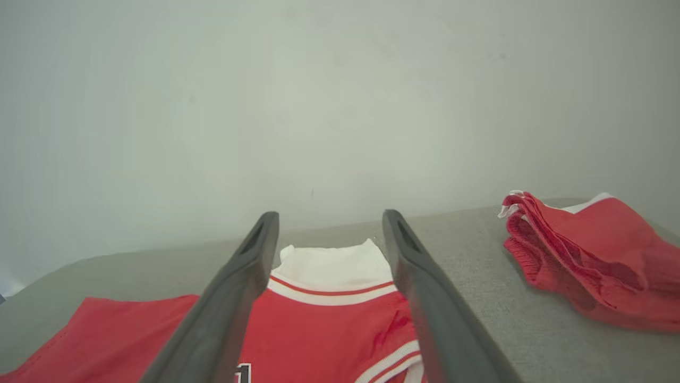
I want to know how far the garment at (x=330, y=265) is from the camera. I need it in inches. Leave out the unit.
12.6
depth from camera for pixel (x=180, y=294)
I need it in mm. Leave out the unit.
331
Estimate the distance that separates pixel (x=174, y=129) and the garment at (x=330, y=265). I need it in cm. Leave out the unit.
47.2
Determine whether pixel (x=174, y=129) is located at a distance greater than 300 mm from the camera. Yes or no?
yes
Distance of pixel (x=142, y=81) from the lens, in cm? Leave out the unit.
50.6
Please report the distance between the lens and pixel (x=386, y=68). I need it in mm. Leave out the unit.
452
